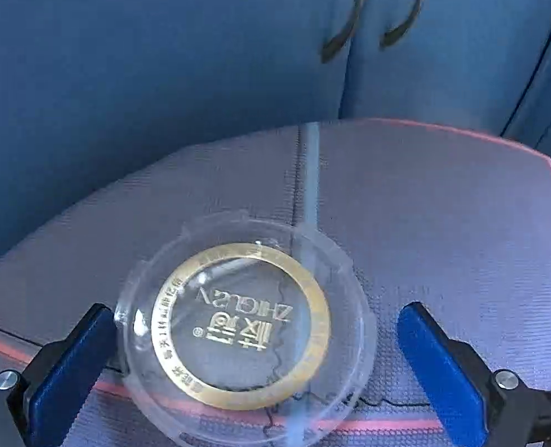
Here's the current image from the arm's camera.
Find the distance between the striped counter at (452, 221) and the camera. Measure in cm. 13.9 cm.
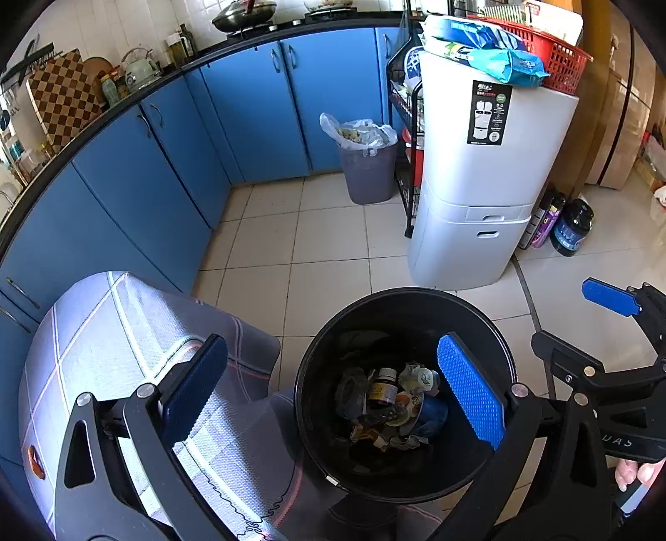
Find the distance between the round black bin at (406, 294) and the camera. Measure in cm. 26.1 cm.
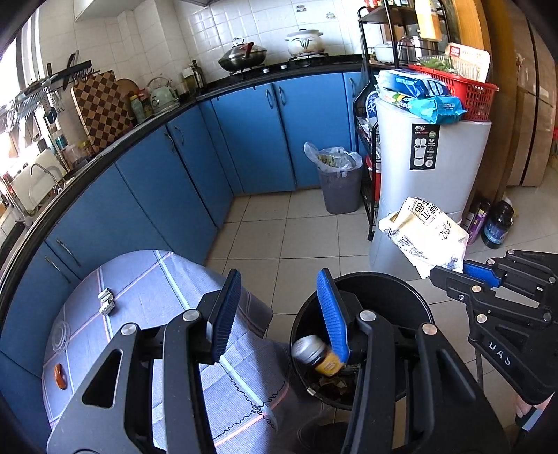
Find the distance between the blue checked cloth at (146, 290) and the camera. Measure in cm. 30.8 cm.
